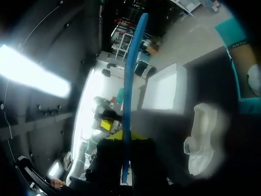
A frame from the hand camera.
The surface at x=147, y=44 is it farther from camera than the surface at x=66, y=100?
No
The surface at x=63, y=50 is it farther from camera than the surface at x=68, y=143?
No
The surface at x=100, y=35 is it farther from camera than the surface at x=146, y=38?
Yes
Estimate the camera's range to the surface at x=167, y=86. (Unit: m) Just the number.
0.61
